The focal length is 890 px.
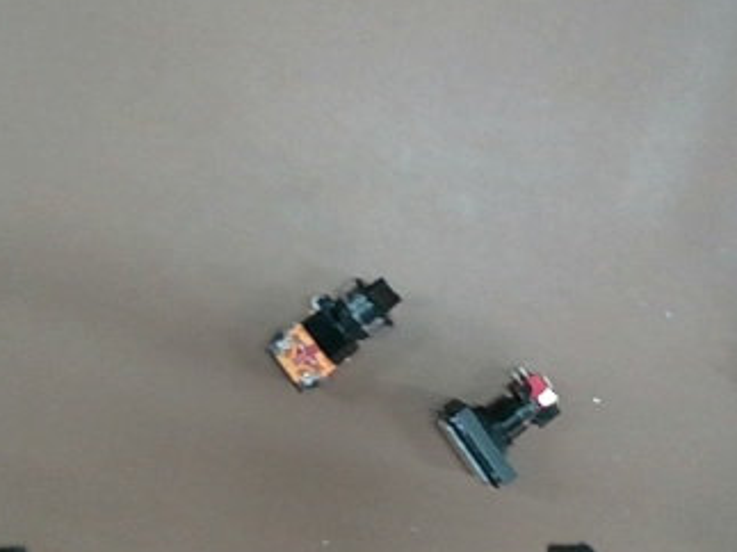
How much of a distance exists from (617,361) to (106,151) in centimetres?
32.9

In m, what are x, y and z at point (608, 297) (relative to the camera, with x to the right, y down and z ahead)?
(0.141, 0.013, 0.526)

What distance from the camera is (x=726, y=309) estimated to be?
526 millimetres

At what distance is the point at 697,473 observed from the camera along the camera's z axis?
0.531 meters

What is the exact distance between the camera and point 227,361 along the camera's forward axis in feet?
1.738

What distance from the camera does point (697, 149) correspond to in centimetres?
52.1

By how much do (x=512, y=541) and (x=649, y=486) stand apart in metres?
0.088

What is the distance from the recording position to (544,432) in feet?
1.740

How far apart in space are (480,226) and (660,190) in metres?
0.108

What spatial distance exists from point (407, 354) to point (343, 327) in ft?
0.163

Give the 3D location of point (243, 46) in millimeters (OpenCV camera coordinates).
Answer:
(-75, -136, 519)

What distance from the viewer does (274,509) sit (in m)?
0.534

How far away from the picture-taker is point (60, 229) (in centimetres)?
52.6

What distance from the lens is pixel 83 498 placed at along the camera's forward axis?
535mm

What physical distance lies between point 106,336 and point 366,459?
173mm

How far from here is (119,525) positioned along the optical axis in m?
0.536

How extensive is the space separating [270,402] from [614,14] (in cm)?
30.7

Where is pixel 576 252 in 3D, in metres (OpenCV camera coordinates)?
(0.122, -0.014, 0.525)
